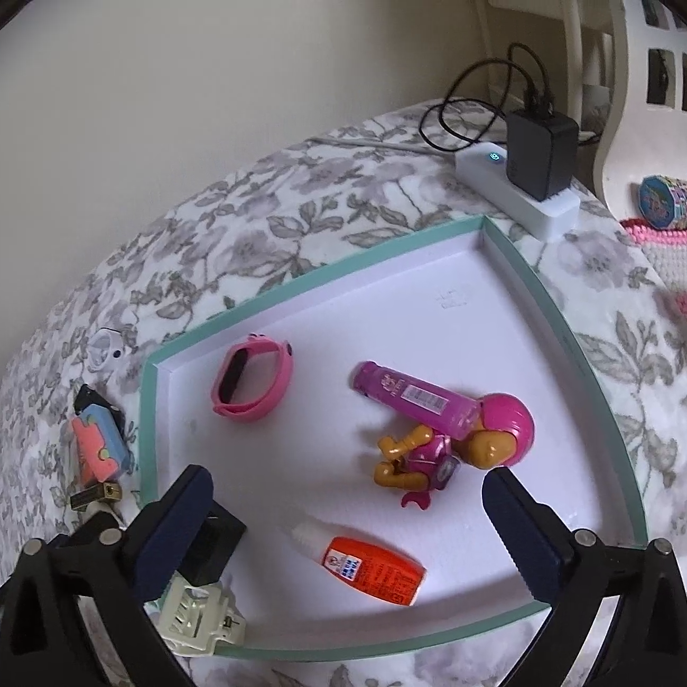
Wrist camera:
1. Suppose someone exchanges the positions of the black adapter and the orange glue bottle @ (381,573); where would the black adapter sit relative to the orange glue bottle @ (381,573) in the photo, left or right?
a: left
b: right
a
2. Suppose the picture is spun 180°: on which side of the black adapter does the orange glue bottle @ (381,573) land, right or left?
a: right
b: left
a
